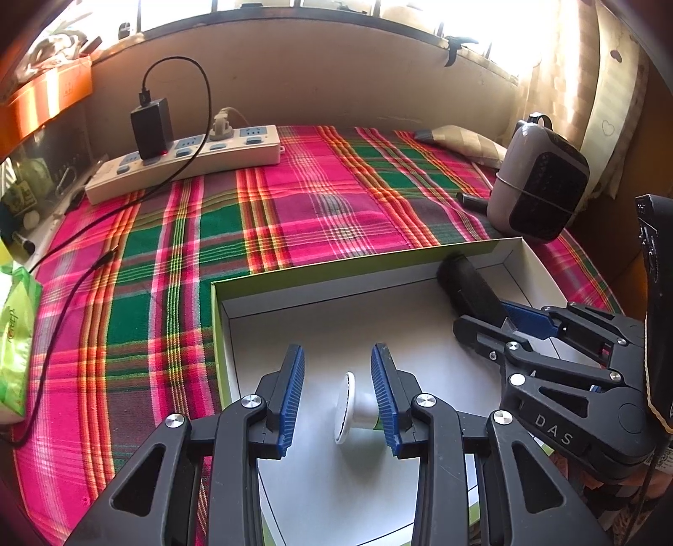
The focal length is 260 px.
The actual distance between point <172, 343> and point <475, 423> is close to 15.7cm.
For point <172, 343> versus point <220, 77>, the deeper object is point <220, 77>.
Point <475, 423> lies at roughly 6.6cm from the camera.
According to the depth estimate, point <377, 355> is 10.9cm from the camera.
